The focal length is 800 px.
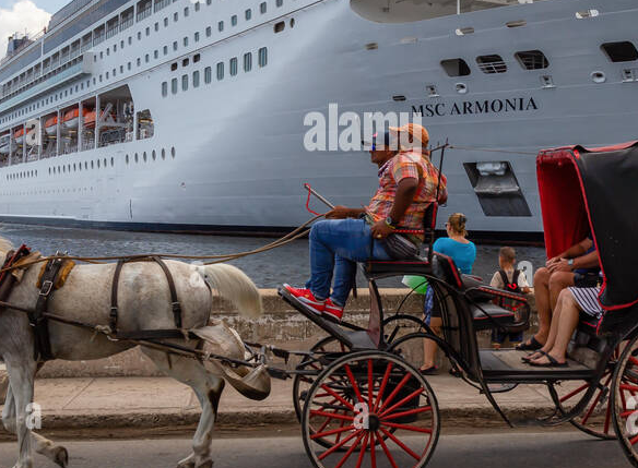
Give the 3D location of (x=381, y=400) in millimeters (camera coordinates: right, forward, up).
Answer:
(365, 4645, -947)

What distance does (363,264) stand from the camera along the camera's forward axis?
507cm

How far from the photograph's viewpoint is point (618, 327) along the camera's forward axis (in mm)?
4722

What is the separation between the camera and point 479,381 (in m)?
4.76

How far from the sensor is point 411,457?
5041 millimetres

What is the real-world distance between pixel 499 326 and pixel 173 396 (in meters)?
2.94

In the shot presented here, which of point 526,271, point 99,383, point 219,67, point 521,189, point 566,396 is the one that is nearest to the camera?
point 566,396

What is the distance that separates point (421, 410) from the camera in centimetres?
459

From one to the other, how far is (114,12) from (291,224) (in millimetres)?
21127

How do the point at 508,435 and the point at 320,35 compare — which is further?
the point at 320,35

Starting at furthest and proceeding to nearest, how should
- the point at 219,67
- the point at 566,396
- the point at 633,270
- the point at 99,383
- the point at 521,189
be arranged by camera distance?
1. the point at 219,67
2. the point at 521,189
3. the point at 99,383
4. the point at 566,396
5. the point at 633,270

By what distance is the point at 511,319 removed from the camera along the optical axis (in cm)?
505

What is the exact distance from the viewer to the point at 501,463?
507cm

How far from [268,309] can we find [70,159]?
42408 mm

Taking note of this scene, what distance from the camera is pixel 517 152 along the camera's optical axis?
67.1 feet

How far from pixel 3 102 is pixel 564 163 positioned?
6759 centimetres

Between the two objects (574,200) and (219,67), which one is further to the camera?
(219,67)

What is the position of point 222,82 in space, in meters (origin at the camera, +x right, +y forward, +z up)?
(-3.52, 29.49, 5.61)

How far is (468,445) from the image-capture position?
5.55 metres

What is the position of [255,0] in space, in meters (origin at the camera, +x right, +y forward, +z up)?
(-2.25, 28.29, 8.33)

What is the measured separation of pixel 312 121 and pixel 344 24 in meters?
3.21

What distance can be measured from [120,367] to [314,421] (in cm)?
293

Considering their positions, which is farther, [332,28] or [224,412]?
[332,28]
